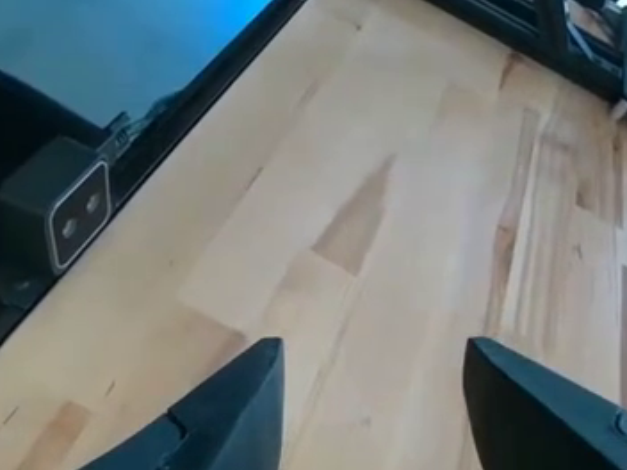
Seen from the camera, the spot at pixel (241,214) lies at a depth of 34.5 cm.
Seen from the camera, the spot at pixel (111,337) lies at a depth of 27.6 cm.
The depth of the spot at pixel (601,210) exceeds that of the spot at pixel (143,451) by 39.9 cm.
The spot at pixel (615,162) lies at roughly 51.2 cm from the camera.
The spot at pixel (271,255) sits 33.4 cm from the camera.
